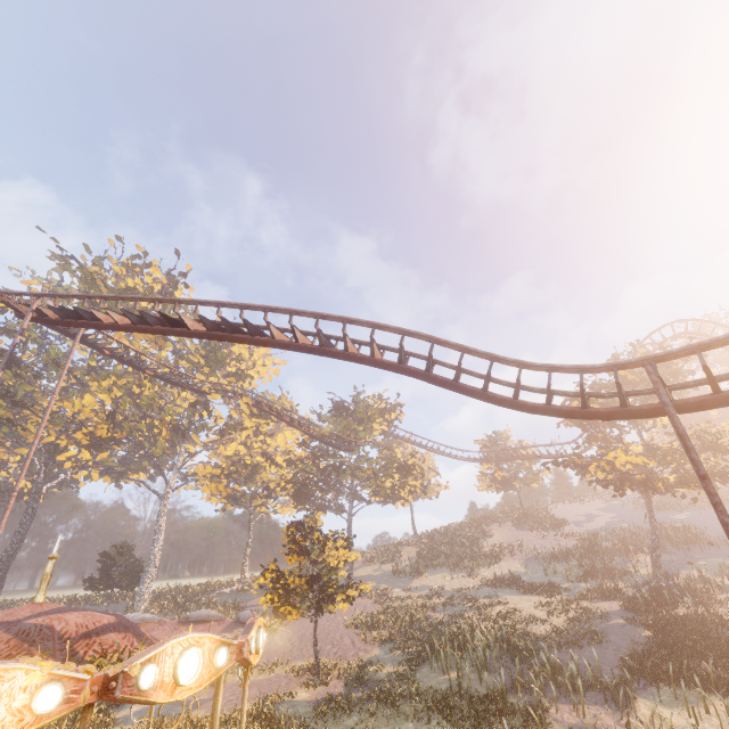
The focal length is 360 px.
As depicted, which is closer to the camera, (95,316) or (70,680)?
(70,680)

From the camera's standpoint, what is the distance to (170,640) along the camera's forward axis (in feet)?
15.2

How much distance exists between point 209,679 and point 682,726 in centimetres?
1636

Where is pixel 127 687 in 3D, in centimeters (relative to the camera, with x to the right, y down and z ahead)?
(-264, 359, 405)

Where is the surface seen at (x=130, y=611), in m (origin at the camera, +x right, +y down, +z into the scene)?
(-20.89, 22.01, 32.53)

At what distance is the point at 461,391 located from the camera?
11062 millimetres

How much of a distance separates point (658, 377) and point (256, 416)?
3767 centimetres

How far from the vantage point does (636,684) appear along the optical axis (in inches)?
551

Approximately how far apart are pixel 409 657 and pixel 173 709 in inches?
414

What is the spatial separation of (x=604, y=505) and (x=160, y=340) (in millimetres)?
62244

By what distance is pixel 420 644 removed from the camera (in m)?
19.2

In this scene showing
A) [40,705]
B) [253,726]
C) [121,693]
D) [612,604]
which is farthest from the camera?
[612,604]

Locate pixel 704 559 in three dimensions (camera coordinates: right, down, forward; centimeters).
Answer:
(2554, 1467, 2738)

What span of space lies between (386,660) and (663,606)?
15.9 metres

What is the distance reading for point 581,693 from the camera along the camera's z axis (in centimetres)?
1280

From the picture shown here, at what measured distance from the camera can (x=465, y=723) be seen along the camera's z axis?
12.4m

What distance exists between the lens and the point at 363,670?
704 inches

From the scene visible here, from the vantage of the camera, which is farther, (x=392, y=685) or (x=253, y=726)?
(x=392, y=685)

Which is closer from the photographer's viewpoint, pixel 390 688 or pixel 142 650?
pixel 142 650

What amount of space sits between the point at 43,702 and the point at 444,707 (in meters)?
14.5

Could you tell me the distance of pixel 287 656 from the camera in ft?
71.7

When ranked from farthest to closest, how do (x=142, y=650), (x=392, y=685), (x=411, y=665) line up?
(x=411, y=665) → (x=392, y=685) → (x=142, y=650)

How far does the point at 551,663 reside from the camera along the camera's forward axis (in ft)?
51.1
